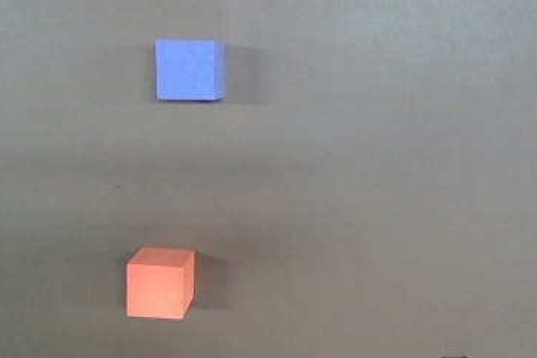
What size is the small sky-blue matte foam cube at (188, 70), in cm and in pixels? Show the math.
Actual size ~ 6.9 cm
Endpoints: (156, 70), (223, 70)
Size in pixels = 223 - 156 = 67 px
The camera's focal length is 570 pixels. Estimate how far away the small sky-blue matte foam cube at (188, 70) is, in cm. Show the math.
Depth = focal length * actual size / size in pixels = 570 * 6.9 / 67 = 58.7 cm
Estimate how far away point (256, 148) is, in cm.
65.2
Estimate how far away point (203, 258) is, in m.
0.676
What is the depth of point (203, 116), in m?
0.648
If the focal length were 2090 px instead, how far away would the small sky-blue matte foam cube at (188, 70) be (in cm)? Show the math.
Depth = focal length * actual size / size in pixels = 2090 * 6.9 / 67 = 215.2 cm
